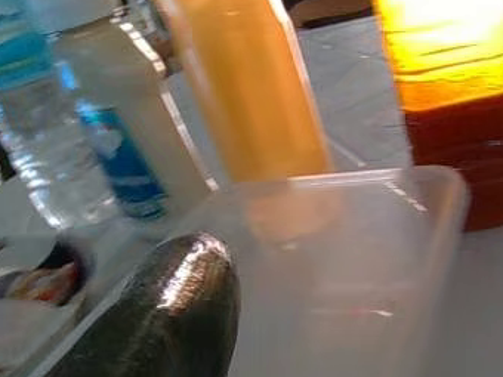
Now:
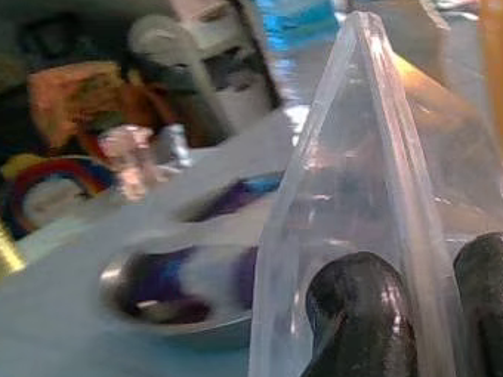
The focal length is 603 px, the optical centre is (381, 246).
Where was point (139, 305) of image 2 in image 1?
out of view
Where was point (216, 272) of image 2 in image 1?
out of view
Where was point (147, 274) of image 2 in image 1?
out of view
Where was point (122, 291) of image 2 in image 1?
out of view
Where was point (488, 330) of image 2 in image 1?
on the gripper
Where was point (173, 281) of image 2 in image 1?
out of view
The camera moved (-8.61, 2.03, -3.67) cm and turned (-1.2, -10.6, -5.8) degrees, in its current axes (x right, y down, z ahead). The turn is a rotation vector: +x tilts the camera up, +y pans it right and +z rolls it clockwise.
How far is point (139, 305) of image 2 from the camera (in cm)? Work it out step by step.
Same point in image 1: out of view, so can't triangulate
Depth ≈ 32.2 cm
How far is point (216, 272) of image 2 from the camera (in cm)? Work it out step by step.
Same point in image 1: out of view, so can't triangulate
Depth ≈ 32.0 cm
